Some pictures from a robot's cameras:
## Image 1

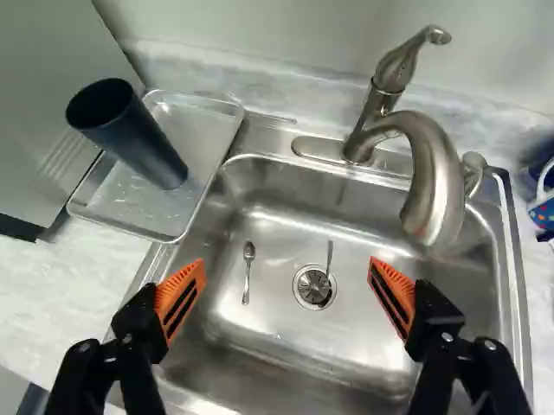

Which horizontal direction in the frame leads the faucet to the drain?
left
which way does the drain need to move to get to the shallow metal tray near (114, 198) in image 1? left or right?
left
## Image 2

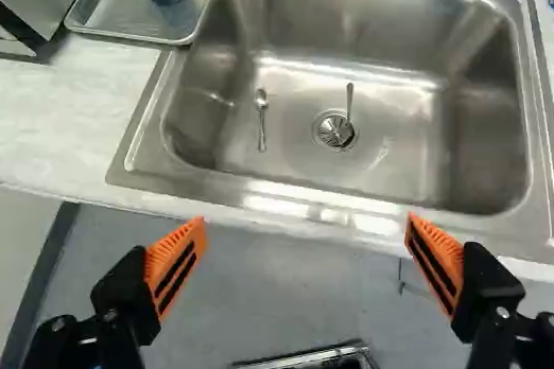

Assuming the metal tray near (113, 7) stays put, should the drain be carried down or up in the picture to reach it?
up
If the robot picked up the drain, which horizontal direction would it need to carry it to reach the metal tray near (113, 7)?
left
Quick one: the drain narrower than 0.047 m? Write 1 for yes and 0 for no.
0
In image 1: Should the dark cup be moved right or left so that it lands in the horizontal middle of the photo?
right
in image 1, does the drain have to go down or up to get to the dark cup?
up
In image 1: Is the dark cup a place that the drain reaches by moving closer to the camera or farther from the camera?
closer
